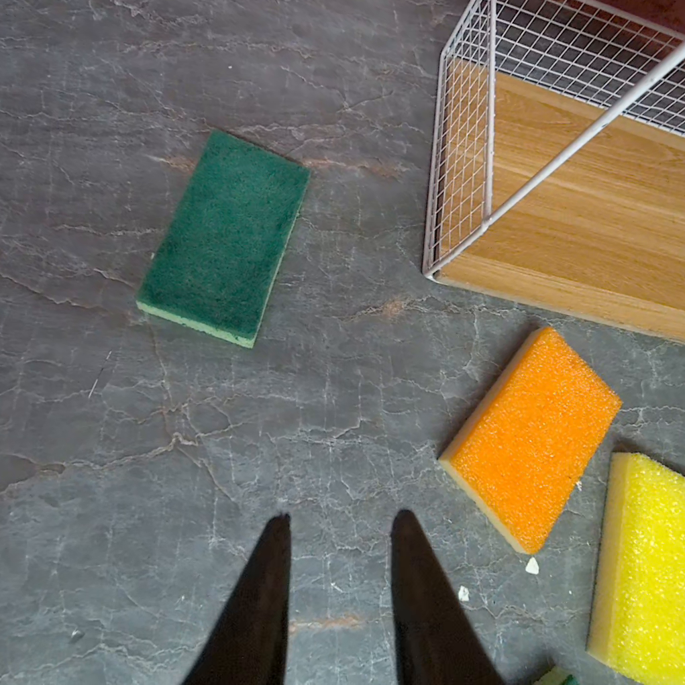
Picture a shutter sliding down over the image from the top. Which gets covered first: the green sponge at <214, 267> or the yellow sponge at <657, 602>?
The green sponge.

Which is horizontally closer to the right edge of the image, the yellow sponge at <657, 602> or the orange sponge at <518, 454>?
The yellow sponge.

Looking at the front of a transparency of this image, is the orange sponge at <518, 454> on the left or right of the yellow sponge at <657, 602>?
Left.

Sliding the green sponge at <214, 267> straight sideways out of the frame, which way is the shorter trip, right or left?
Left.

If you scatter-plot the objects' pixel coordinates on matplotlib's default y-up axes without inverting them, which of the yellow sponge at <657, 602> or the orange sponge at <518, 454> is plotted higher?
The yellow sponge.

